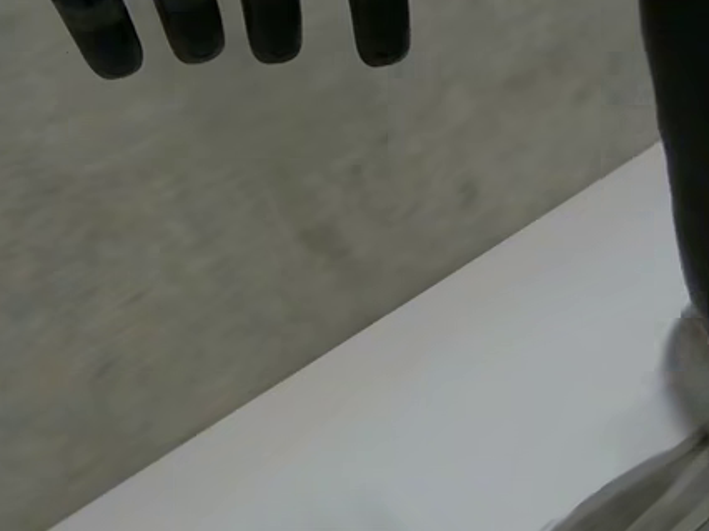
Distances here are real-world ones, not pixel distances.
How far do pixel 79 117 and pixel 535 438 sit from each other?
0.469 meters

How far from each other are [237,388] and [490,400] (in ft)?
0.926

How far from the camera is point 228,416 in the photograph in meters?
0.646

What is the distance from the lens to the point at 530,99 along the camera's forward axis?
770 mm

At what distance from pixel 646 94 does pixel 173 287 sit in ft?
2.122

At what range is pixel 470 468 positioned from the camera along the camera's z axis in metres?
0.415

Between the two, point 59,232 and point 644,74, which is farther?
point 644,74

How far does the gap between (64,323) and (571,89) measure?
2.050ft

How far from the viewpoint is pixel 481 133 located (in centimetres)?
74.6

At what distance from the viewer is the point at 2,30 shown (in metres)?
0.565

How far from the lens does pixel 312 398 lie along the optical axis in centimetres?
60.2

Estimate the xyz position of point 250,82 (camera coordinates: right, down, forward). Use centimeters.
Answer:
(-10.2, -18.1, 64.5)

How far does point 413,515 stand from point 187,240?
350 mm

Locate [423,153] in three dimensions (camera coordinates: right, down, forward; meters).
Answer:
(0.077, -0.124, 0.720)

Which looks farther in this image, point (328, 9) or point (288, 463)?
point (328, 9)

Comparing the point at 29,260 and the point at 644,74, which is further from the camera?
the point at 644,74

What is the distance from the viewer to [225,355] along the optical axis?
0.652 m

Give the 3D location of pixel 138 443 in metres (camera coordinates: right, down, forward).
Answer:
(-0.201, 0.166, 0.626)

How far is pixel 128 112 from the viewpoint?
60.6cm

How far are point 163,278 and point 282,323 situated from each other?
4.90 inches

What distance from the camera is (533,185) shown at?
777 millimetres
